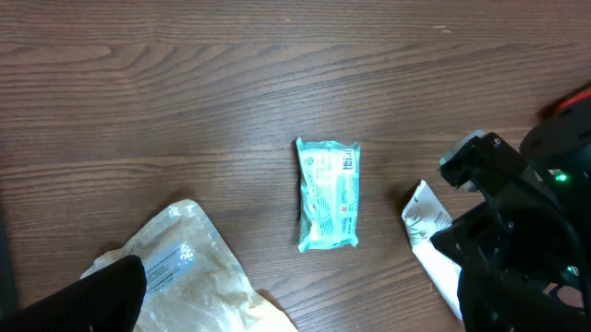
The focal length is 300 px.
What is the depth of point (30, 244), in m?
0.310
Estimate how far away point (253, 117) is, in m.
0.354
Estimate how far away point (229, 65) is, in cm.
34.7
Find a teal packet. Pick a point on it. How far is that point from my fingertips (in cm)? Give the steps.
Where the fingertips would meet: pixel (294, 272), depth: about 9.5 cm
Teal packet: pixel (329, 160), depth: about 34.8 cm
Forward = object depth - fingertip depth = 34.8 - 9.5 = 25.3 cm
Right of the fingertips: about 3.8 cm
Down from the fingertips: about -4.2 cm
Straight-line distance = sqrt(forward^2 + right^2 + down^2) = sqrt(25.3^2 + 3.8^2 + (-4.2)^2) = 25.9 cm
